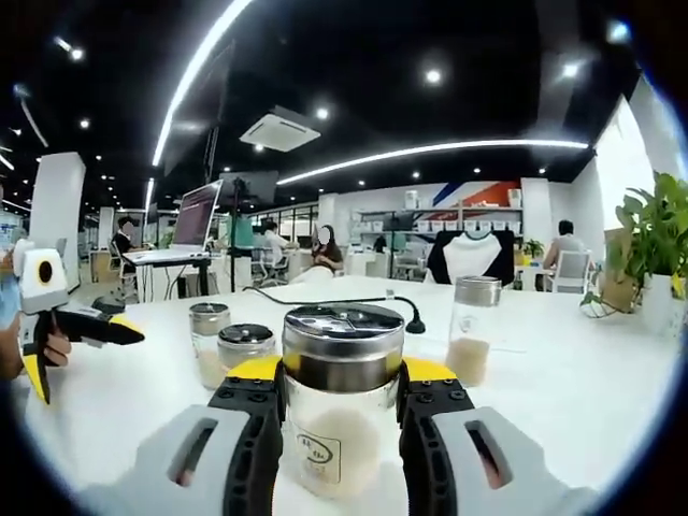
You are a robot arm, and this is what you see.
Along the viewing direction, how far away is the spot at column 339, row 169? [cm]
Around 503.8 centimeters.
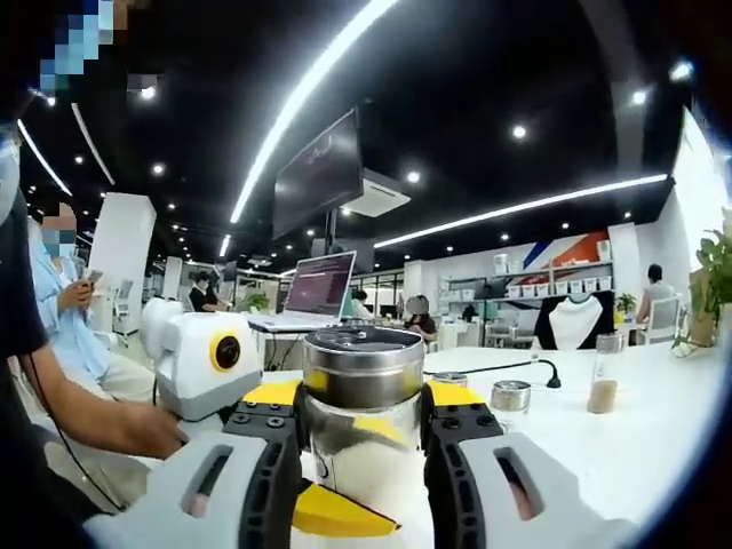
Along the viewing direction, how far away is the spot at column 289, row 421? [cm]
Around 6.8 centimeters.
